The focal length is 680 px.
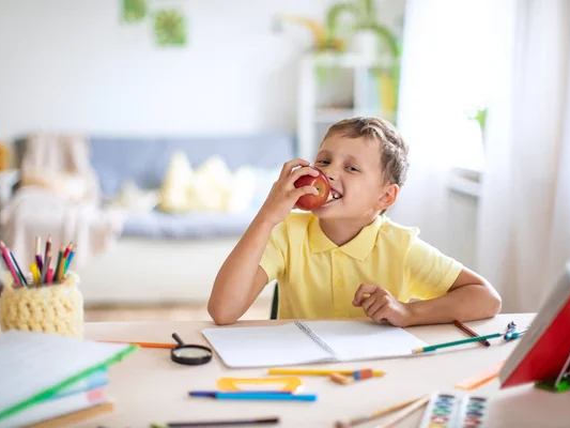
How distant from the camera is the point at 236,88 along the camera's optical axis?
4833 mm

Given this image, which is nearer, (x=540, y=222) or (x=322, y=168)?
(x=322, y=168)

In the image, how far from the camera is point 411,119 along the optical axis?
3.53 m

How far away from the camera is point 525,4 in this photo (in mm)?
2700

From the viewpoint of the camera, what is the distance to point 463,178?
11.6 feet

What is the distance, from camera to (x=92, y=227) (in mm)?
3809

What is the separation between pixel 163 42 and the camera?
187 inches

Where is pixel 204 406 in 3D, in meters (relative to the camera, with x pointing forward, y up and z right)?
(0.91, -0.26, -0.11)

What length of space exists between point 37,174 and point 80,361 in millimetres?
3561

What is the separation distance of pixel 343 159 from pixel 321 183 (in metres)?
0.15

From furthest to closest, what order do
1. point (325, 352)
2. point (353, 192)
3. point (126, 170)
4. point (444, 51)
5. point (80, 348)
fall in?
point (126, 170), point (444, 51), point (353, 192), point (325, 352), point (80, 348)

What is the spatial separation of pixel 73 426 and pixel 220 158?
379 centimetres

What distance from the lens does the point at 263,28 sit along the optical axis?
4804mm

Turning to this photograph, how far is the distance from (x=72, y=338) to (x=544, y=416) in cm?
65

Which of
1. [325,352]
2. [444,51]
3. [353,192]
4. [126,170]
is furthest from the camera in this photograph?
[126,170]

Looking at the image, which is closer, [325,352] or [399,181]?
[325,352]

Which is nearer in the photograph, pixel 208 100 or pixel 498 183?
pixel 498 183

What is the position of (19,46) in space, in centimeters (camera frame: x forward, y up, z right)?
(466, 115, -183)

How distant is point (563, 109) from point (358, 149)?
4.27ft

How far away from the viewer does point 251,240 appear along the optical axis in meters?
1.36

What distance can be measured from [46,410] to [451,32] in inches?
120

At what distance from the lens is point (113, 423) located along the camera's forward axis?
86cm

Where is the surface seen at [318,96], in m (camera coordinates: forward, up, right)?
(4.92, 0.85, 0.24)
